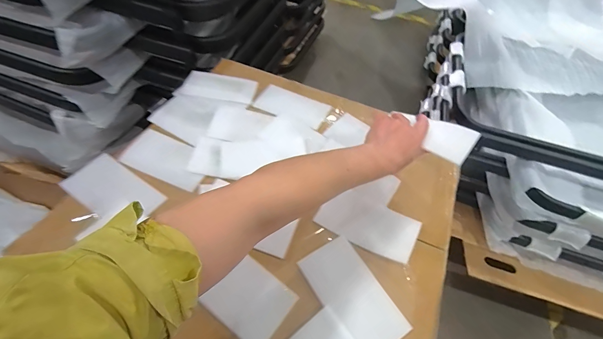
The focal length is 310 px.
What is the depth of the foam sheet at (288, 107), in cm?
60.7
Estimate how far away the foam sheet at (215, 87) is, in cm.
62.1
